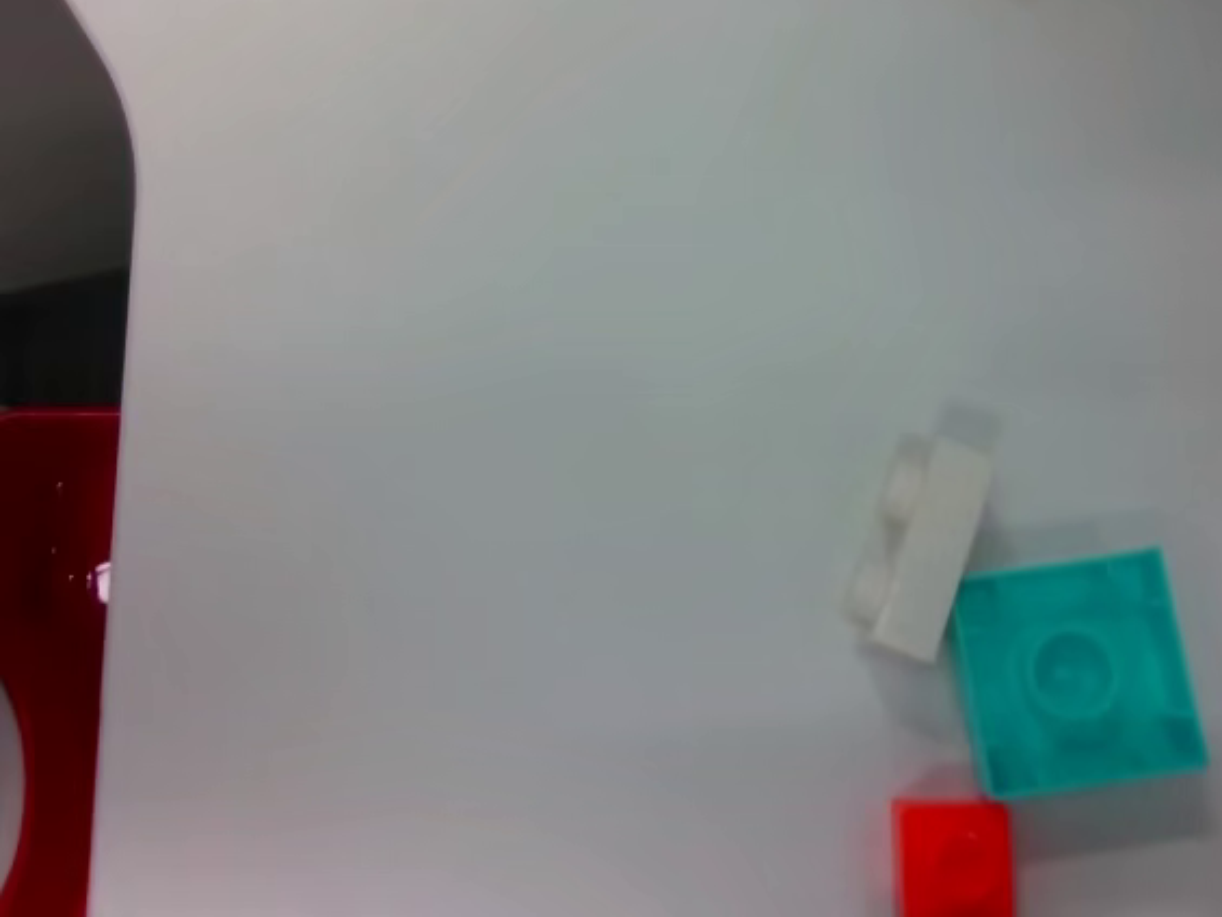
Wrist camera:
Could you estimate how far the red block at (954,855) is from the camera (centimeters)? ~18.7 cm.
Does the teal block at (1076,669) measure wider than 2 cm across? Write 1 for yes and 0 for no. 1
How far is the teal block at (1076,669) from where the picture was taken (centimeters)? ~19.1 cm.
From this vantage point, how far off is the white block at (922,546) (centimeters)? ~19.1 cm.
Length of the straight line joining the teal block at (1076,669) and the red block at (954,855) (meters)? ~0.032 m.
